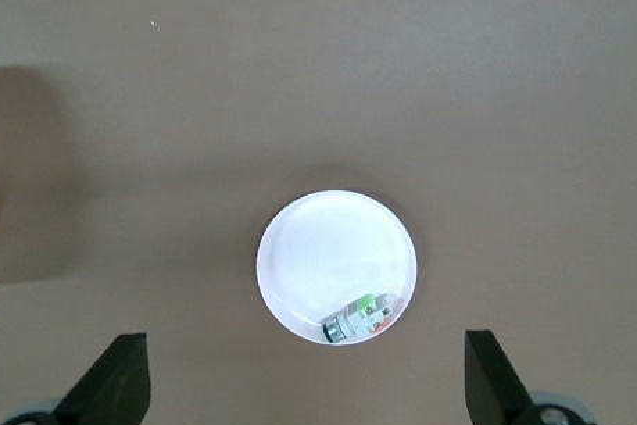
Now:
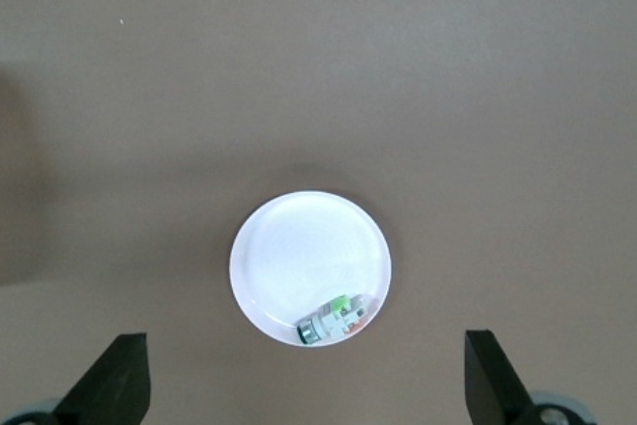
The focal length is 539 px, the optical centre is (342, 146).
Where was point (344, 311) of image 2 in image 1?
[370, 310]
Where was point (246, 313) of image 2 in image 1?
[272, 311]
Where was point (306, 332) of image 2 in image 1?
[331, 330]
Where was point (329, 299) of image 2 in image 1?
[355, 298]
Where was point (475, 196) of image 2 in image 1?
[501, 196]
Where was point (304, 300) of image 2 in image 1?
[330, 299]
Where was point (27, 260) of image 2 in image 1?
[60, 256]
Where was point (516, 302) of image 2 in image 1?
[543, 303]
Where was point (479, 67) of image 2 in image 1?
[506, 67]
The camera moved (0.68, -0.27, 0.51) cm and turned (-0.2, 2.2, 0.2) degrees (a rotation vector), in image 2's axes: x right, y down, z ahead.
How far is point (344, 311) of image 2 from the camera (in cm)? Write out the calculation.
Same point in image 1: (370, 310)
Lens distortion: small
Corrected for the turn = (370, 310) rotated by (0.2, -2.2, -0.2) degrees = (350, 308)
Disparity in x = 350 − 344 = 6 px, too small to triangulate
Estimated depth ≈ 61.0 cm
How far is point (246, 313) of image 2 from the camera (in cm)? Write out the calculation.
Same point in image 1: (272, 311)
Lens distortion: small
Corrected for the turn = (272, 311) rotated by (0.2, -2.2, -0.2) degrees = (252, 310)
Disparity in x = 252 − 246 = 6 px, too small to triangulate
Estimated depth ≈ 61.2 cm
